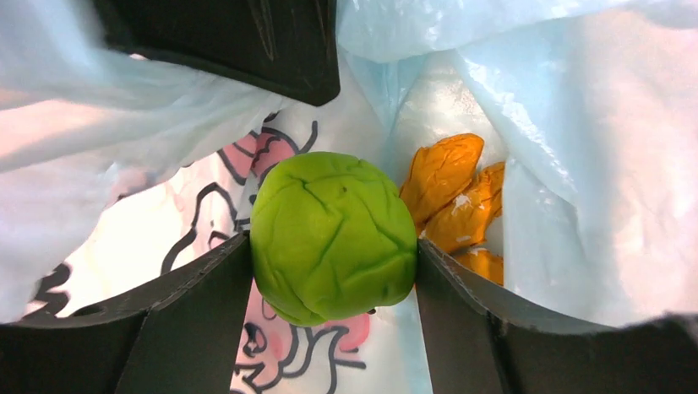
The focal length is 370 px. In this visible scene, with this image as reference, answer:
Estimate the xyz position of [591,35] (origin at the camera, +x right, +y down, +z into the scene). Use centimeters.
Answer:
(10.7, -7.1, 16.2)

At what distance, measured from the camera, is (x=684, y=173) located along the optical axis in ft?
0.518

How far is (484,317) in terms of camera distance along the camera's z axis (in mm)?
72

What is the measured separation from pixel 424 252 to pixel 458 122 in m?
0.087

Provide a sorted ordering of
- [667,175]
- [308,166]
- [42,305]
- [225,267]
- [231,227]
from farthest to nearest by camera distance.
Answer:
[42,305] > [231,227] > [667,175] > [308,166] > [225,267]

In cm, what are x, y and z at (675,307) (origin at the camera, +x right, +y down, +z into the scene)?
(14.7, 5.0, 16.2)

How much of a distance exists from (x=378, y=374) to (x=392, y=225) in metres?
0.130

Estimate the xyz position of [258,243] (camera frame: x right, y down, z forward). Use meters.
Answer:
(-0.032, 0.016, 0.128)

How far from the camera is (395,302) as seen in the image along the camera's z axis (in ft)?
0.429

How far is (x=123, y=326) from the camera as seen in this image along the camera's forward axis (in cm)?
6.2

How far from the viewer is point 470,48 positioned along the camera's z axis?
0.568 feet

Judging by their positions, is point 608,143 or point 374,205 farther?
point 608,143

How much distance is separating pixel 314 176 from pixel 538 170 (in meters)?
0.109

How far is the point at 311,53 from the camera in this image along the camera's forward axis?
12.6 centimetres

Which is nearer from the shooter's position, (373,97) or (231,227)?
(373,97)

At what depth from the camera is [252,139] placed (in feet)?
0.739

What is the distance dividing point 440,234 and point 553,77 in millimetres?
89

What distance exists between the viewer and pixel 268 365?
24.0 centimetres

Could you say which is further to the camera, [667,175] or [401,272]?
[667,175]

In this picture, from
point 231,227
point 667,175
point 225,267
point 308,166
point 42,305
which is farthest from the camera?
point 42,305

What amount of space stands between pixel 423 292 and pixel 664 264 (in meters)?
0.121

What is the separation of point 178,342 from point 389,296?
7.0 centimetres

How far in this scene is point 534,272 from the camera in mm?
180
